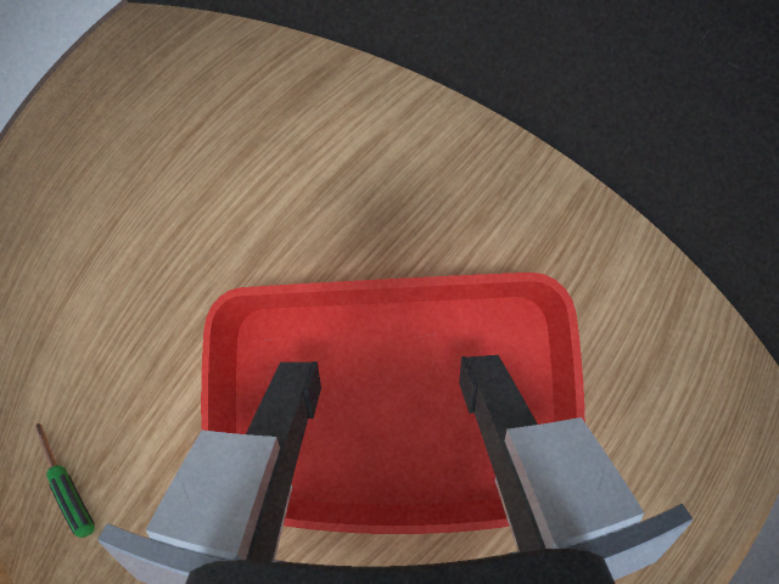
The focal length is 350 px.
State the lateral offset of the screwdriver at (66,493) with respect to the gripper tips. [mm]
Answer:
Should be 231mm to the left.
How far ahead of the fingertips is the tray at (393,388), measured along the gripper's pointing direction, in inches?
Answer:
About 0.8in.
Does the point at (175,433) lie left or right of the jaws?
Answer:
Left for the point at (175,433).
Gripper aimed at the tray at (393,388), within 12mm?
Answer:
No
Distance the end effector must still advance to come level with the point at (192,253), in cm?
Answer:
7.7cm more.
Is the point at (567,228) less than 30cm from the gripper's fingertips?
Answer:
Yes
